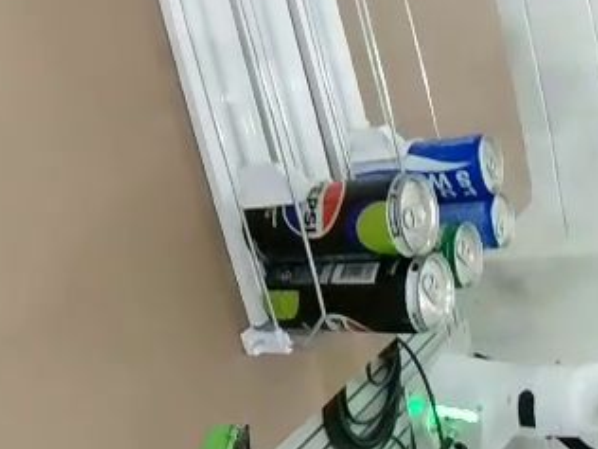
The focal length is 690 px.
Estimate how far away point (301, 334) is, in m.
0.504
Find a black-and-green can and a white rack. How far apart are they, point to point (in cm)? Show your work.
Black-and-green can: at (462, 251), depth ≈ 51.2 cm
White rack: at (262, 50), depth ≈ 53.5 cm
Difference across the image ≈ 22.2 cm
Depth difference = 53.5 − 51.2 = 2.3 cm
Distance = √(difference across the image² + depth difference²) = √(22.2² + 2.3²) = 22.3 cm
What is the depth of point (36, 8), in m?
0.378
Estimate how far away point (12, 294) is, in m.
0.359
